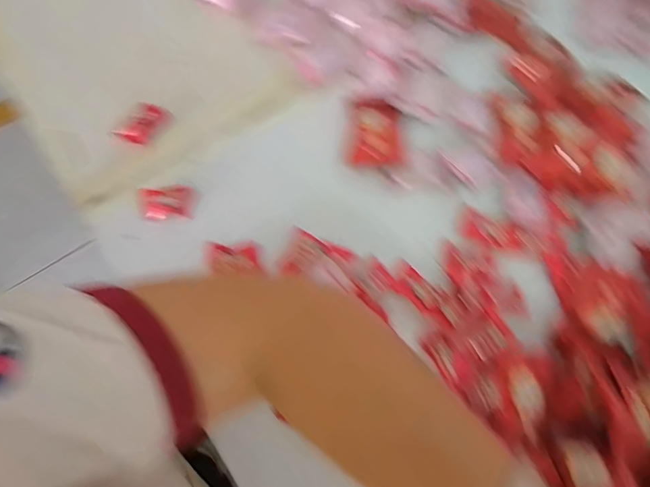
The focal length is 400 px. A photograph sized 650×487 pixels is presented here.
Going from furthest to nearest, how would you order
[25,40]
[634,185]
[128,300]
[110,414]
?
[25,40] > [634,185] > [128,300] > [110,414]

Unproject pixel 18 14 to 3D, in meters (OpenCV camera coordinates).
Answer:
(-0.994, -0.743, 1.260)

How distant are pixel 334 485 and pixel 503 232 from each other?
0.820ft

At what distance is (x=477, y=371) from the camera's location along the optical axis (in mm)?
321

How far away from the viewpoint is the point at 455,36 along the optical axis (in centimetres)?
39.6

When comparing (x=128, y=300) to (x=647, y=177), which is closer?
(x=128, y=300)

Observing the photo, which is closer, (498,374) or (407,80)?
(498,374)

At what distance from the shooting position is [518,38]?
1.319 ft

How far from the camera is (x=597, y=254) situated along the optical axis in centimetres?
34.7

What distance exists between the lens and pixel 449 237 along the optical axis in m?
0.358

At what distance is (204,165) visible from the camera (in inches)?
14.42

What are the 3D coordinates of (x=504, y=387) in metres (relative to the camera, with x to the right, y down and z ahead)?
(0.137, 0.111, 0.316)

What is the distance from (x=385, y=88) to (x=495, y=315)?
224mm

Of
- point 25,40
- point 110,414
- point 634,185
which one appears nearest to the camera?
point 110,414

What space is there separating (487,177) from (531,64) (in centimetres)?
12.6

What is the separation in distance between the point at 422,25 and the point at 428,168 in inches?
5.77

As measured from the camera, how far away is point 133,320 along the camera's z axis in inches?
7.09

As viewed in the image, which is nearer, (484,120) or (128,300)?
(128,300)

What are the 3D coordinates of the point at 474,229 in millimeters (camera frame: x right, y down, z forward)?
(131, -12, 361)

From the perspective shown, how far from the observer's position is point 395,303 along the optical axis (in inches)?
13.21

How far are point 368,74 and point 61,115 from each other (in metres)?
1.348

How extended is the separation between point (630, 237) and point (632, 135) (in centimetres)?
9.7

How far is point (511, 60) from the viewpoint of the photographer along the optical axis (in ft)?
1.294
